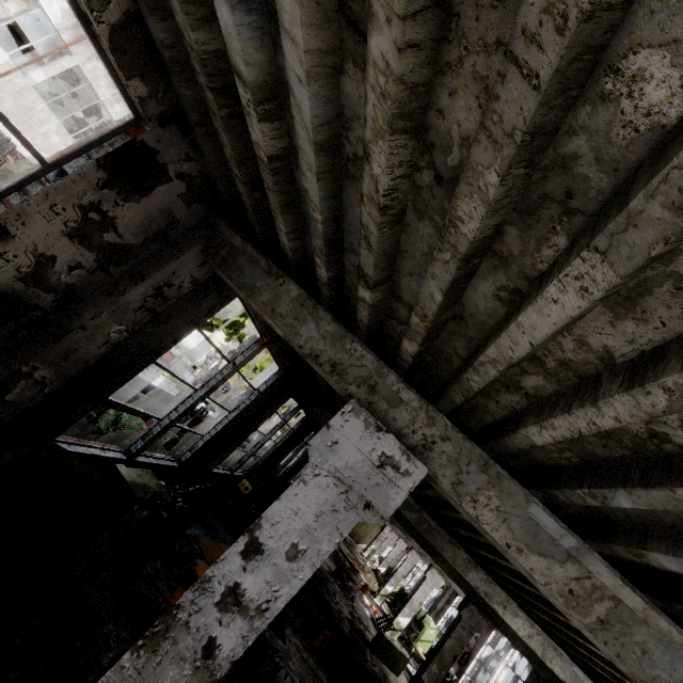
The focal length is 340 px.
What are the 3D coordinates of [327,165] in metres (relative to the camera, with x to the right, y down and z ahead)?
(-0.09, -1.06, 2.06)

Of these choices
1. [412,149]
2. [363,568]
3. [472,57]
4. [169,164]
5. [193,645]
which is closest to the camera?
[472,57]

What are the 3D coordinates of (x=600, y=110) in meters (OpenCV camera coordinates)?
(0.78, -0.69, 1.03)

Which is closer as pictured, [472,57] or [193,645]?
[472,57]

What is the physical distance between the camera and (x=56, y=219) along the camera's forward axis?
9.04ft

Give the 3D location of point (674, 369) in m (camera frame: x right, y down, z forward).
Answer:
(1.22, 0.10, 1.25)

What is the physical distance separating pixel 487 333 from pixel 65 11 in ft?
84.4

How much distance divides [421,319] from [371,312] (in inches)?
26.1

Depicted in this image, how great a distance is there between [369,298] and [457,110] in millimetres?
1500

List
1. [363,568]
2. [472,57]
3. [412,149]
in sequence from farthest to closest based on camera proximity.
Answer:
[363,568]
[412,149]
[472,57]

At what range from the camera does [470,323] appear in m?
2.24

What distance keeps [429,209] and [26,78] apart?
25.5m

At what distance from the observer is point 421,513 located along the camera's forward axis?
7.92m

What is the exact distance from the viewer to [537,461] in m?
2.86

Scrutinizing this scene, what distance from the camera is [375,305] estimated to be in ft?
9.36

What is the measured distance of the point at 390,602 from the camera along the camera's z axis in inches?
1048

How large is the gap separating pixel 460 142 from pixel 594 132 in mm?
497

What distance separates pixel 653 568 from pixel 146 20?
5.45 m

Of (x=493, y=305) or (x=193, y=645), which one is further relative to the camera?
(x=193, y=645)

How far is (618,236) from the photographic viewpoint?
1.07 metres

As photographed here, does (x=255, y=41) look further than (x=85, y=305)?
No

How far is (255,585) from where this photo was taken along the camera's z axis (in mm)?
2396

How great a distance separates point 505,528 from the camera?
2588mm
